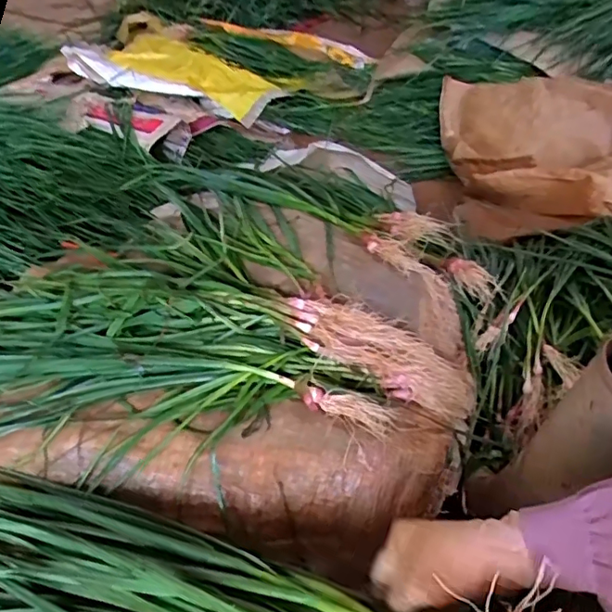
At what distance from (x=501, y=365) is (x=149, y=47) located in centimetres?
136.8

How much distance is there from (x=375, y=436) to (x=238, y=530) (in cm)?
16.7

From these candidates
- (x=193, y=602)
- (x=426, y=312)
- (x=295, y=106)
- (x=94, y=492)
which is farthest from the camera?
(x=295, y=106)

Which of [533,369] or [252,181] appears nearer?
[533,369]

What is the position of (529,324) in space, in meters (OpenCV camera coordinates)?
(0.342, 0.028, 0.826)

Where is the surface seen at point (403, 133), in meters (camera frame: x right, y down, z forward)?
(0.293, -0.518, 1.622)

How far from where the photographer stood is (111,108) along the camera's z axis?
1365mm

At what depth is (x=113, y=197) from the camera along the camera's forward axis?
111.7 centimetres

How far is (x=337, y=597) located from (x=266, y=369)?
0.27m

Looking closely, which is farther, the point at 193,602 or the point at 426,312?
the point at 426,312

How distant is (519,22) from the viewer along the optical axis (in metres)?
1.74

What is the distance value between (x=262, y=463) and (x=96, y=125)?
3.512ft

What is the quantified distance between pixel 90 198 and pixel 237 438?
2.355 feet

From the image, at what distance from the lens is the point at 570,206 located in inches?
44.96

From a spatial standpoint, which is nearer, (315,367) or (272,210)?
(315,367)

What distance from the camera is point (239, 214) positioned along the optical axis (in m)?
0.87

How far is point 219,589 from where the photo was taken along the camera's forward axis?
0.41 metres

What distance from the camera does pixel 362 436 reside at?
569 mm

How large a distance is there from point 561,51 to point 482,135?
22.00 inches

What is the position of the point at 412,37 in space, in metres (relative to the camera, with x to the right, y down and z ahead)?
(0.345, -0.871, 1.758)

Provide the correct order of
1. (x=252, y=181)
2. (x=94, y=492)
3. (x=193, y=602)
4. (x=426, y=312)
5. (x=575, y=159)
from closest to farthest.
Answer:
(x=193, y=602)
(x=94, y=492)
(x=426, y=312)
(x=252, y=181)
(x=575, y=159)

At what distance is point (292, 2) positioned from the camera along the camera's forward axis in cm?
236.6

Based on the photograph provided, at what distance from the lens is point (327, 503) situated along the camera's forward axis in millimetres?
554
